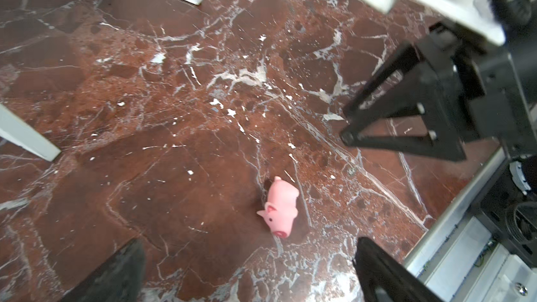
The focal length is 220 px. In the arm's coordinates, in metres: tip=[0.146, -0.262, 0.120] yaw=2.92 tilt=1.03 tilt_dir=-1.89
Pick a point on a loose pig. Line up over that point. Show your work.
Loose pig: at (278, 209)
Spot straight below the gripper: (226, 262)
Error right in the image: about 0.043 m
Error up in the image: about 0.037 m
Image right, in the arm's axes = (cos(yaw), sin(yaw)) = (cos(2.92), sin(2.92)) = (-0.976, 0.220)
Image up, in the arm's axes = (-sin(yaw), cos(yaw)) = (-0.220, -0.976)
Move = error right * image right + error up * image up = 0.043 * (-0.976, 0.220) + 0.037 * (-0.220, -0.976) = (-0.050, -0.027) m
Target = tip + move = (0.146, -0.262) + (-0.050, -0.027) = (0.096, -0.289) m
Distance to move = sqrt((-0.050)^2 + (-0.027)^2) = 0.057 m
Lined up already (within 0.02 m)? 0.057 >= 0.02, so no
